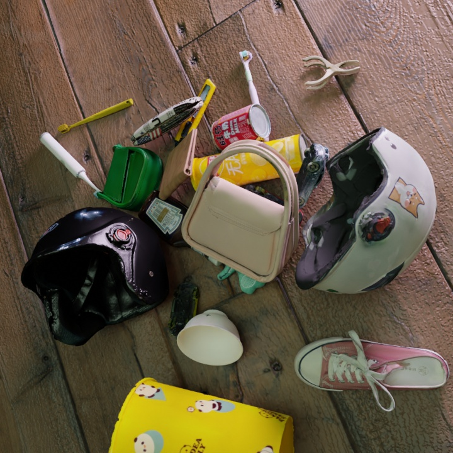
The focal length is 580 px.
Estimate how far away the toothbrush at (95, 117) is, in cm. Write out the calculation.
Edge pixels: (58, 130), (133, 101)
Actual size parallel to the image plane ≈ 17.5 cm
Size in the image = √((133 - 58)² + (130 - 101)²) = 80 px
Depth = focal length · actual size / size in the image = 580 · 17.5 / 80 = 126.9 cm
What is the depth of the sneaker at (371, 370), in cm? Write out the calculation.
Edge pixels: (300, 350), (444, 385)
Actual size parallel to the image plane ≈ 23.5 cm
Size in the image = √((444 - 300)² + (385 - 350)²) = 148 px
Depth = focal length · actual size / size in the image = 580 · 23.5 / 148 = 92.1 cm
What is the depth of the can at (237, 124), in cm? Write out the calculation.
Edge pixels: (211, 133), (269, 119)
Actual size parallel to the image plane ≈ 11.1 cm
Size in the image = √((269 - 211)² + (133 - 119)²) = 60 px
Depth = focal length · actual size / size in the image = 580 · 11.1 / 60 = 107.3 cm
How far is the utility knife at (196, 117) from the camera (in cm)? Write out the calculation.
Edge pixels: (212, 81), (176, 144)
Actual size parallel to the image plane ≈ 14.3 cm
Size in the image = √((212 - 176)² + (144 - 81)²) = 73 px
Depth = focal length · actual size / size in the image = 580 · 14.3 / 73 = 113.6 cm
